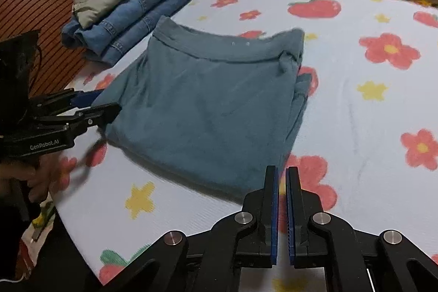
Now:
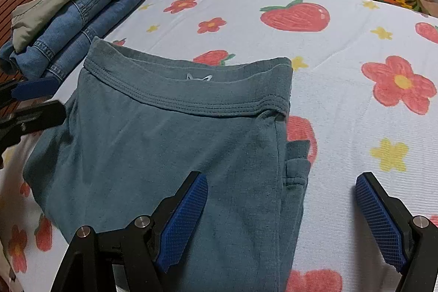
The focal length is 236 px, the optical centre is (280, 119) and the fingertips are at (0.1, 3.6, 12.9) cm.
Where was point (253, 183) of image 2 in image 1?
[272, 93]
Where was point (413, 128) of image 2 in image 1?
[394, 77]
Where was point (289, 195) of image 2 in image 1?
[295, 101]
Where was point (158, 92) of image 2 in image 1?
[211, 51]
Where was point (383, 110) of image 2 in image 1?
[371, 65]
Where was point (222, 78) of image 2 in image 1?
[256, 43]
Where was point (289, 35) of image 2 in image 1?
[308, 21]
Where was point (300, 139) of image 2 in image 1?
[306, 73]
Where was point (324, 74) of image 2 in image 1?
[330, 43]
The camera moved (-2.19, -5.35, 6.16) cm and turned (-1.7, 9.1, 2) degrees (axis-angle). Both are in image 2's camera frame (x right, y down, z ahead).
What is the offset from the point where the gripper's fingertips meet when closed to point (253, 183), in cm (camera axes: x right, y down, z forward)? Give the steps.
In image 1: (272, 93)
Lens distortion: small
With the camera's turn undone = (272, 93) rotated by (1.7, -9.1, -2) degrees = (233, 86)
Shift in y = 86 − 183 = -97 px
Pixels from centre = 86 − 119 = -33 px
Depth = (focal length × move down − pixels from centre × move ahead) ÷ shift = (236 × (-5.35) − (-33) × 6.16) ÷ (-97) = (-1262.6 − (-203.28)) ÷ (-97) = -1059.32 ÷ (-97) = 10.9 cm
Right of the camera ≈ -1.3 cm
Down from the camera ≈ 3.1 cm
From the fingertips = (right, down, depth) − fingertips = (-1.3, 3.1, 10.9) − (0.1, 3.6, 12.9) = (-1.4, -0.5, -2.0) cm
If I closed now, would that point be between the fingertips? maybe
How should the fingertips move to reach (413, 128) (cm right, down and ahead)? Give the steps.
In image 1: (394, 77)
Lens distortion: large, but it has little effect on this depth
With the camera's turn undone = (394, 77) rotated by (1.7, -9.1, -2) degrees = (350, 69)
Shift in x = 350 − 413 = -63 px
Pixels from centre = 350 − 280 = 70 px
Depth = (focal length × move right − pixels from centre × move ahead) ÷ shift = (236 × (-2.19) − 70 × 6.16) ÷ (-63) = (-516.84 − 431.2) ÷ (-63) = -948.04 ÷ (-63) = 15.0 cm
Right of the camera ≈ 9.6 cm
Down from the camera ≈ 0.7 cm
From the fingertips = (right, down, depth) − fingertips = (9.6, 0.7, 15.0) − (0.1, 3.6, 12.9) = (9.5, -2.9, 2.1) cm
If I closed now, would that point be between the fingertips? no
